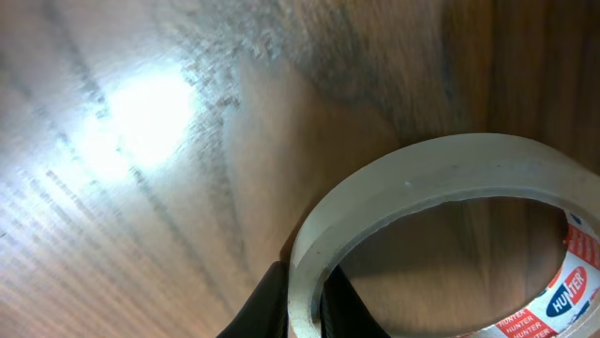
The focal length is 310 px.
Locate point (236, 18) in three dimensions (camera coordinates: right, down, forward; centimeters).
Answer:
(-1.3, -3.0, 6.1)

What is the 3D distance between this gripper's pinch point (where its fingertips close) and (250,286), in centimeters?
2.1

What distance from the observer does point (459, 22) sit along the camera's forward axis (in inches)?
2.34

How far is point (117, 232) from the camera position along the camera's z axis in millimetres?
94

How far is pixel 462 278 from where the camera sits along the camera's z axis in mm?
96

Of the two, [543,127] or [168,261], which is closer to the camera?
[543,127]

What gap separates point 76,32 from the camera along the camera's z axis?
6.3 centimetres

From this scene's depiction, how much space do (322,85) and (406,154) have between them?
2.5cm

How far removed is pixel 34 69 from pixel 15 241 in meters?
0.063

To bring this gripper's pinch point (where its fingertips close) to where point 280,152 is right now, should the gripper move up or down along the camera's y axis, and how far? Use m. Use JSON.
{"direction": "up", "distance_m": 0.038}

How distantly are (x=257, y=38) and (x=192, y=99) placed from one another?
0.068 ft

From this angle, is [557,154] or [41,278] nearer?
[557,154]

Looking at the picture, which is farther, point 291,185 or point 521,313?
point 521,313

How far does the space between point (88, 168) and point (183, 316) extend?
68 millimetres

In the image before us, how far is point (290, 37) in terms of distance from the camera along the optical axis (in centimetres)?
6.2

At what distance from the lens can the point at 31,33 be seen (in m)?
0.064

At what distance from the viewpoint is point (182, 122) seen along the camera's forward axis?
0.240 ft

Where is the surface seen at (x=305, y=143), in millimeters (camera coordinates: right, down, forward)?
(1, -6, 75)

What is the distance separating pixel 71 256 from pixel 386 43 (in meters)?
0.116

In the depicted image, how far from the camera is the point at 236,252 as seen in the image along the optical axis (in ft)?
0.316

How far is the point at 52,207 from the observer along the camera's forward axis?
89 millimetres

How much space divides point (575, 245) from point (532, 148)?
0.041m

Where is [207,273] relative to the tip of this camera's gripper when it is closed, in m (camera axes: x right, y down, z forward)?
(-0.031, 0.001, 0.007)

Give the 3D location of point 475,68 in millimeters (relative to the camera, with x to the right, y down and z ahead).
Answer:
(37, -21, 64)

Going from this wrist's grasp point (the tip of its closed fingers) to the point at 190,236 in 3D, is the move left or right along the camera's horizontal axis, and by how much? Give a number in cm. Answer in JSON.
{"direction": "left", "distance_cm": 3.3}
